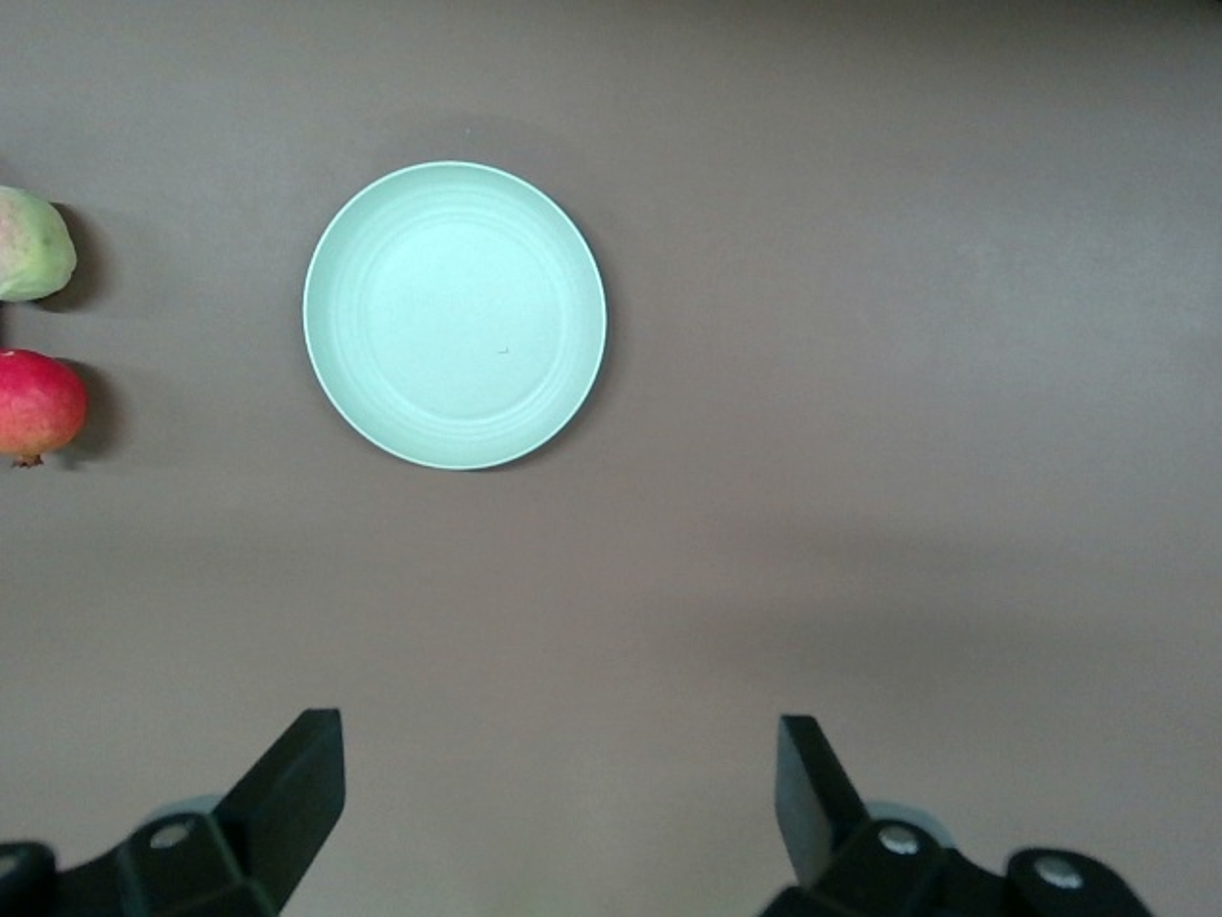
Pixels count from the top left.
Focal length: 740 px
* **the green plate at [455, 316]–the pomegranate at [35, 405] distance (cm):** 30.5
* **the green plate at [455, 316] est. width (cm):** 22.7
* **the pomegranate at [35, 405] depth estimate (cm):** 52.5
